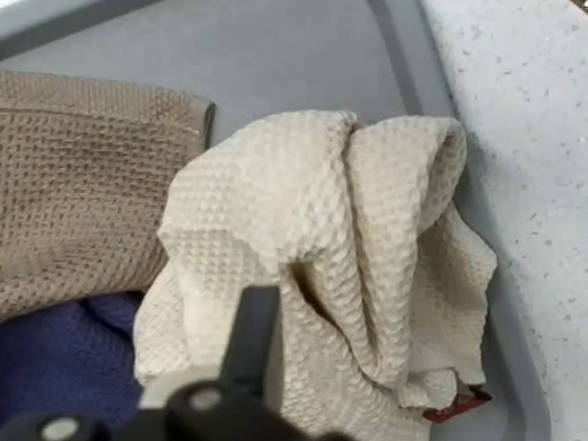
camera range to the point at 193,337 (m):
0.348
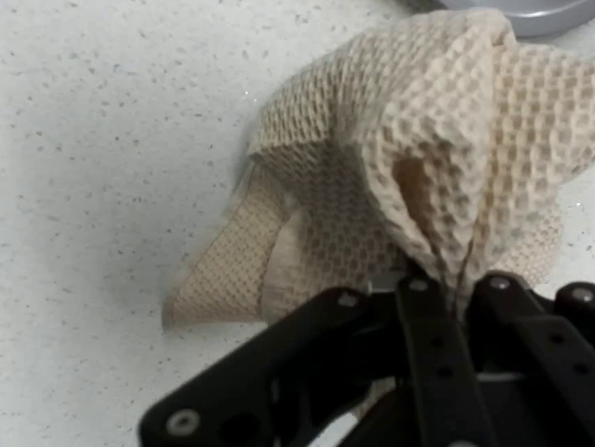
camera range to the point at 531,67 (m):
0.130
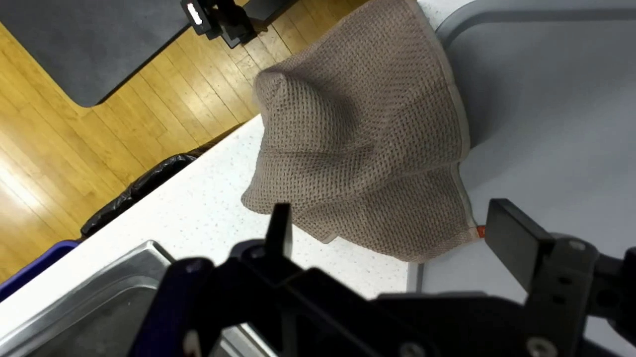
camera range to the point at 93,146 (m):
1.322
